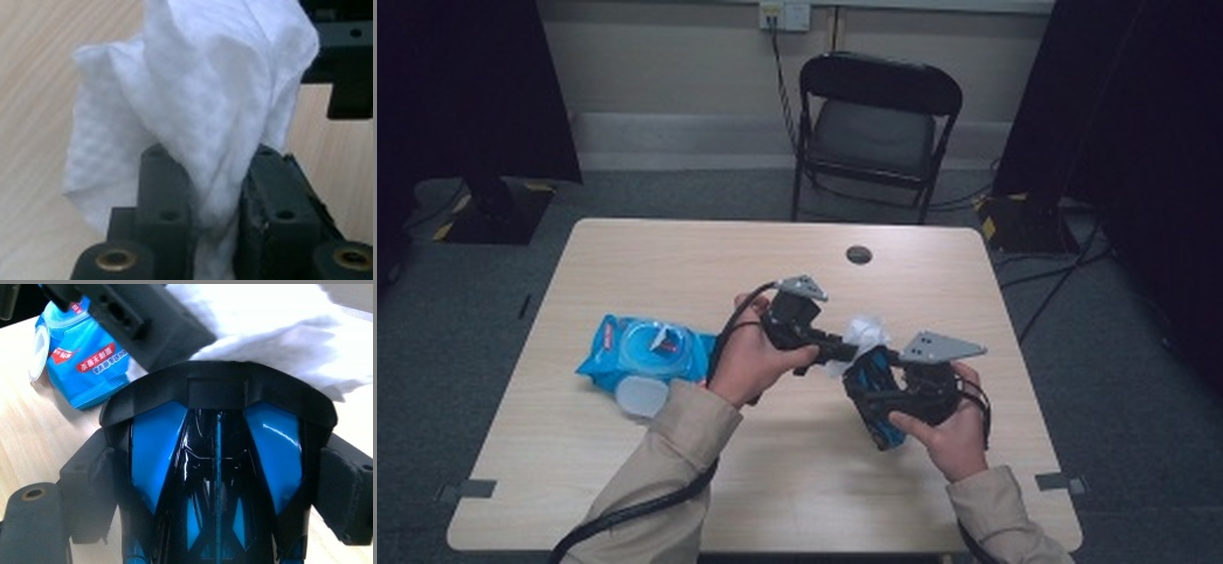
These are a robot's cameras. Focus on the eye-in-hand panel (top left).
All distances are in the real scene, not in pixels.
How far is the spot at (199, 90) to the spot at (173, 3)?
~1.9 centimetres
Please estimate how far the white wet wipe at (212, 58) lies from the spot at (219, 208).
~2.8 centimetres
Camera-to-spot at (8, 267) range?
~21.8 centimetres
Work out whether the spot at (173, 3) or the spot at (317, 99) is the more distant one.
the spot at (317, 99)
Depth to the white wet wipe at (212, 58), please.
~9.4 centimetres
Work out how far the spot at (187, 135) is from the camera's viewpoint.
~9.2 centimetres
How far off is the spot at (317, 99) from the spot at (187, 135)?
~29.1 centimetres
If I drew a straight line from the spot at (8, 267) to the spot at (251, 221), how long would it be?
~16.8 centimetres
